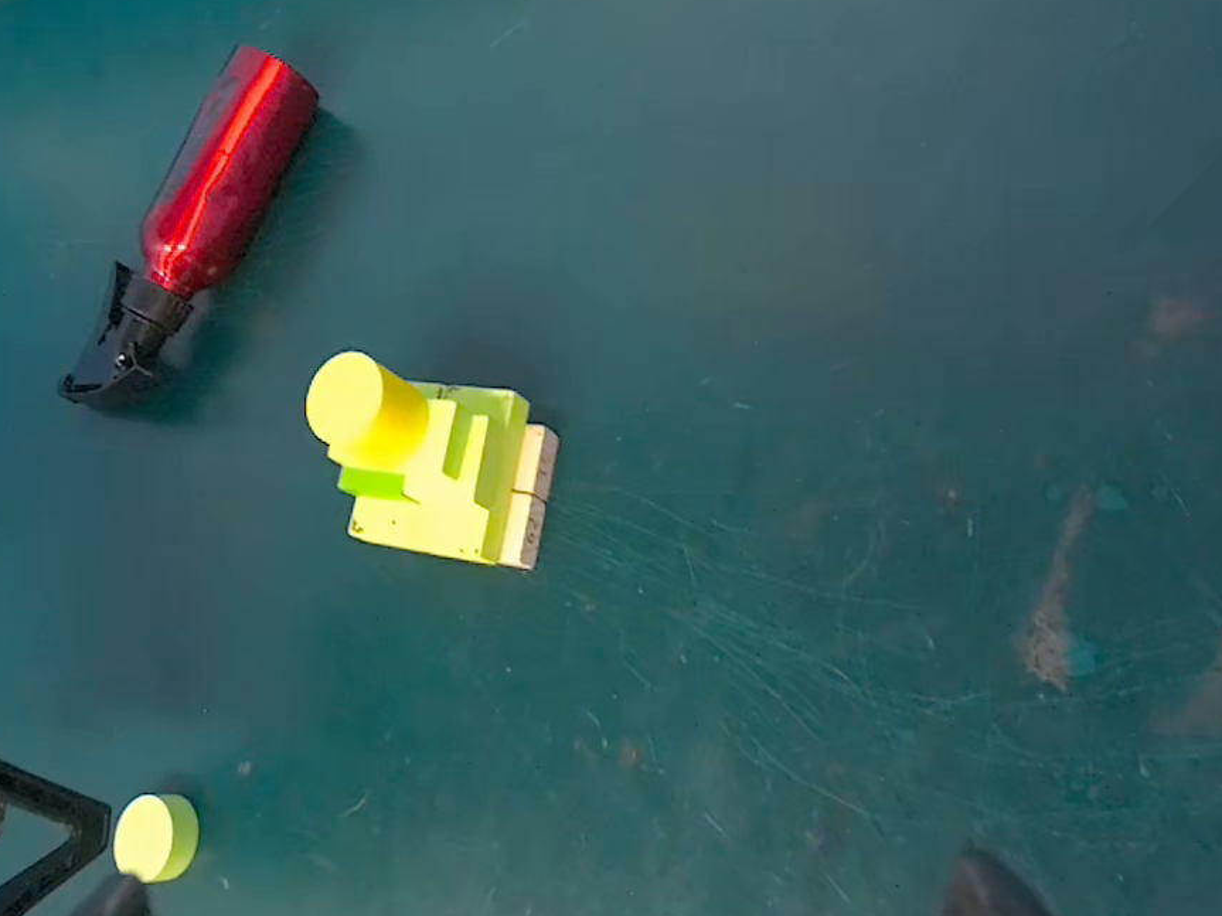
Prompt: If the yellow cylinder at pixel (x=366, y=411) were pushed directly away from the yellow round block at pixel (x=159, y=828), would it move to the right or left in the image? Format: JSON
Response: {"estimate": "right"}

Prompt: Rotate this picture by 180°. Which side is the yellow cylinder at pixel (x=366, y=411) on relative to the yellow round block at pixel (x=159, y=828), right or left? Format: JSON
Response: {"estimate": "left"}

